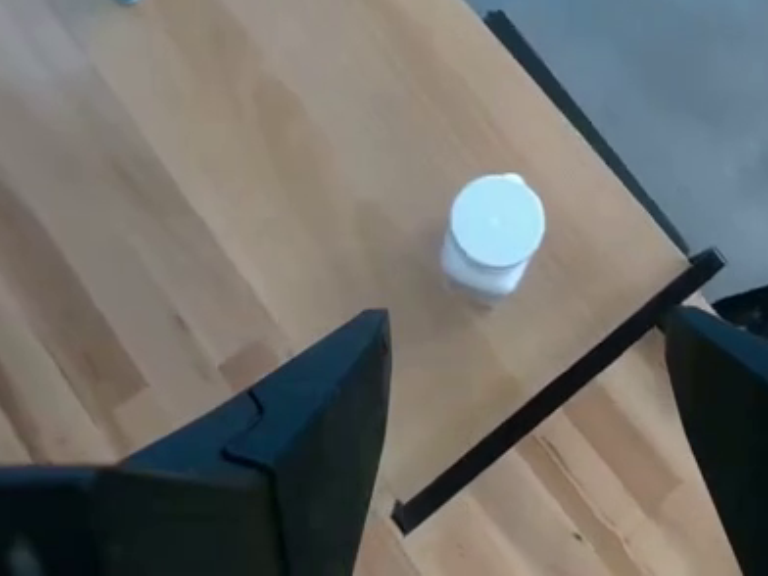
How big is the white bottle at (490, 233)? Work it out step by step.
True size ~ 5.3 cm
Edges: (463, 286), (520, 177)
Size in the image = sqrt((520 - 463)**2 + (286 - 177)**2) = 123 px
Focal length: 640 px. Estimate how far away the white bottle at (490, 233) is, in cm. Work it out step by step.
Depth = focal length * true size / size in the image = 640 * 5.3 / 123 = 27.6 cm
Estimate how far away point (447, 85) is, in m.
0.359
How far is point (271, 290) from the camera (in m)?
0.326
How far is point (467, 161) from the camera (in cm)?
34.9
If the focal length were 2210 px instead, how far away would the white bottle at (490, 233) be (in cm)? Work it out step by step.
Depth = focal length * true size / size in the image = 2210 * 5.3 / 123 = 95.2 cm
